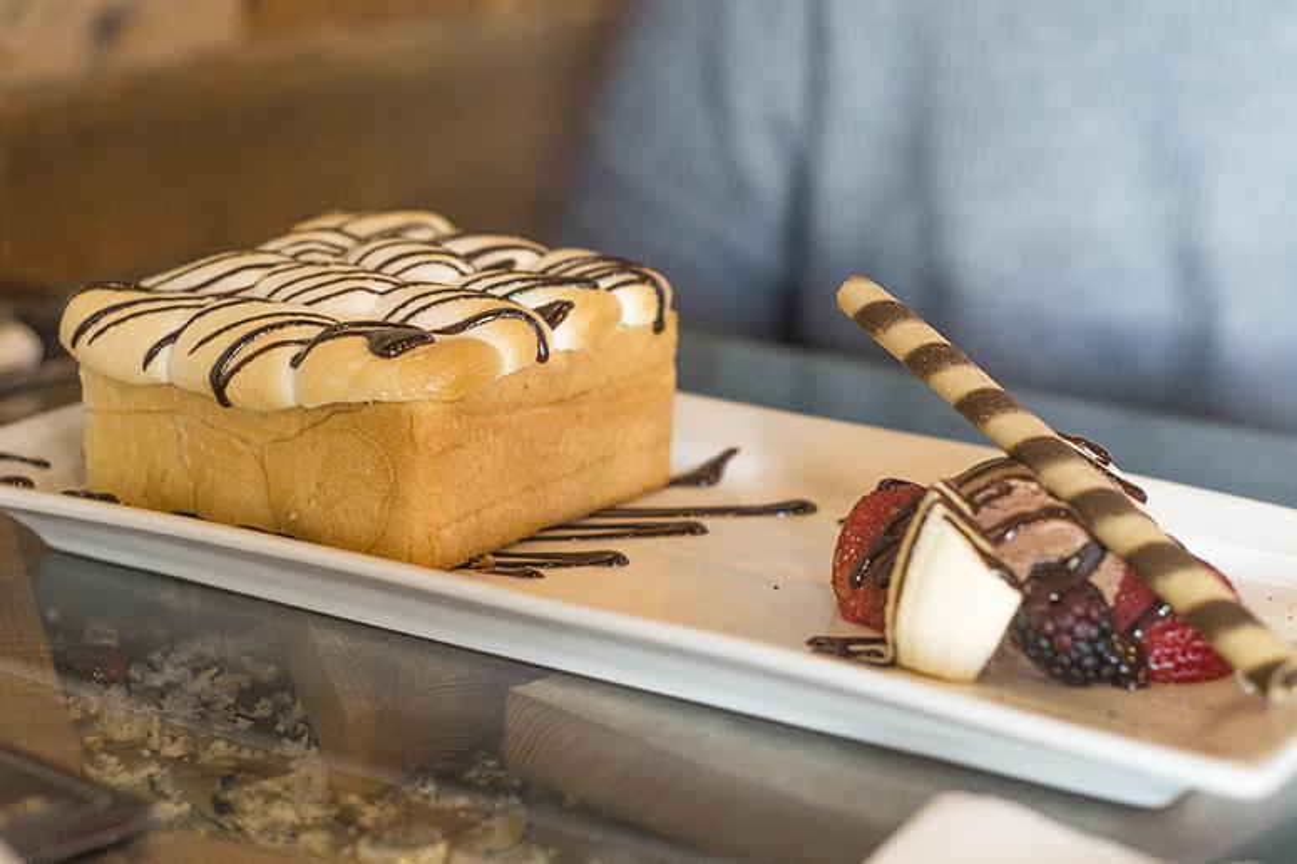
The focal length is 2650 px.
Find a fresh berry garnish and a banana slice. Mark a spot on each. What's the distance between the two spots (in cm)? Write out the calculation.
Fresh berry garnish: at (871, 551), depth ~ 49.0 cm
Banana slice: at (948, 593), depth ~ 45.4 cm
Offset across the image ~ 1.1 cm
Depth offset = 49.0 - 45.4 = 3.6 cm
Straight-line distance = sqrt(offset across the image**2 + depth offset**2) = sqrt(1.1**2 + 3.6**2) = 3.8 cm
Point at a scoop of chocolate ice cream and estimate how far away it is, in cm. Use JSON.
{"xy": [1035, 528], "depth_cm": 46.2}
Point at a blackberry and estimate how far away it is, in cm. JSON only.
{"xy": [1078, 637], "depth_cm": 45.0}
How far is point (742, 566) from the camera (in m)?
0.53
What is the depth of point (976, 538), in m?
0.46
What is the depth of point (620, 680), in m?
0.47
